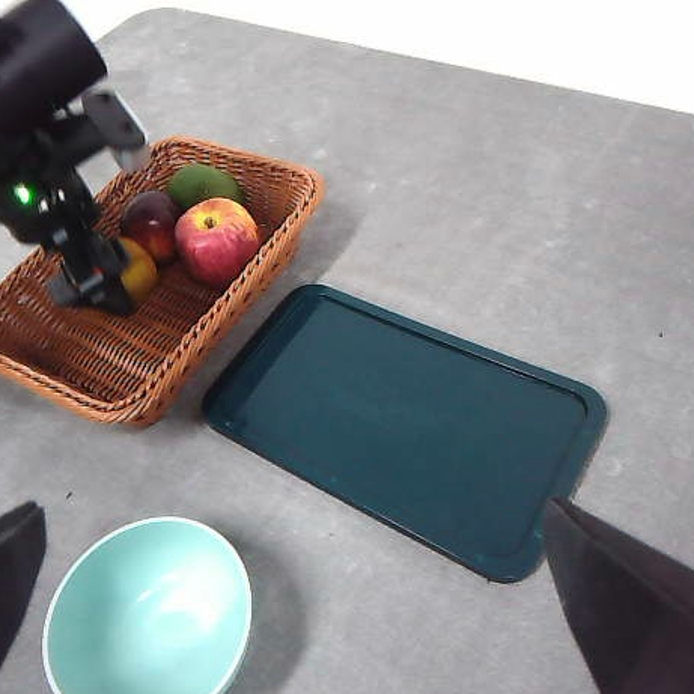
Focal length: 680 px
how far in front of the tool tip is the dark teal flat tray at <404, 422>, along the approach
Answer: 0.342 meters
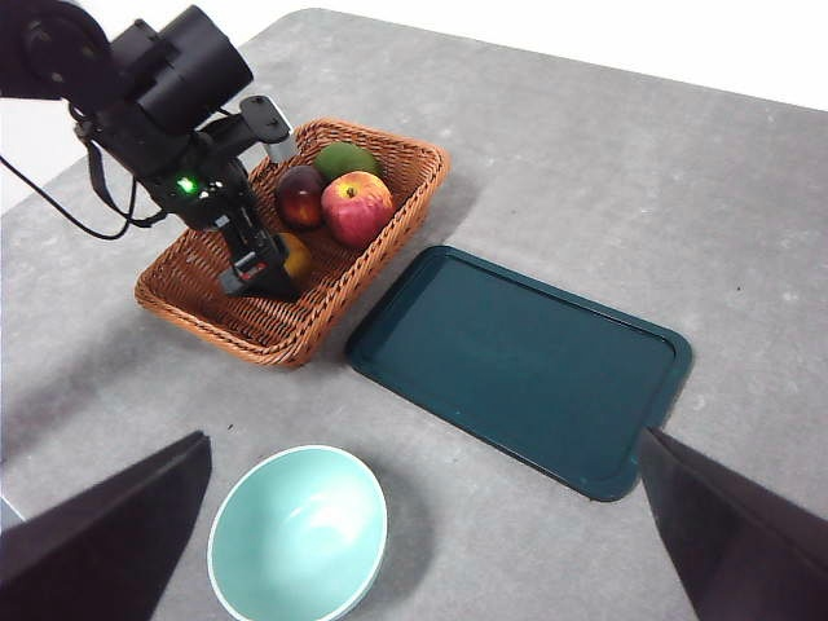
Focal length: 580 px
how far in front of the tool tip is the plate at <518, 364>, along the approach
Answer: 0.343 meters
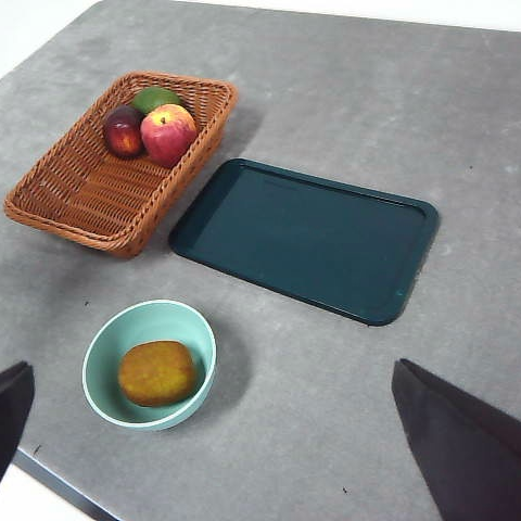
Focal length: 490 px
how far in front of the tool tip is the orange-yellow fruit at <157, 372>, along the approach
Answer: 0.259 meters
